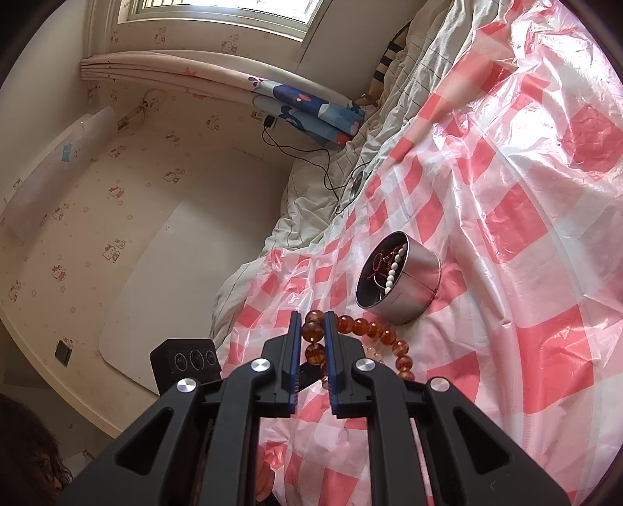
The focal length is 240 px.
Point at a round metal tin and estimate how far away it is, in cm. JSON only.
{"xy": [412, 288], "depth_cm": 21.9}
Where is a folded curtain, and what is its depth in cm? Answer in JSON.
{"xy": [304, 104], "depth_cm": 79.3}
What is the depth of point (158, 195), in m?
1.012
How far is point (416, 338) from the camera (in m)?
0.207
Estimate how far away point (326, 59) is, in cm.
76.1
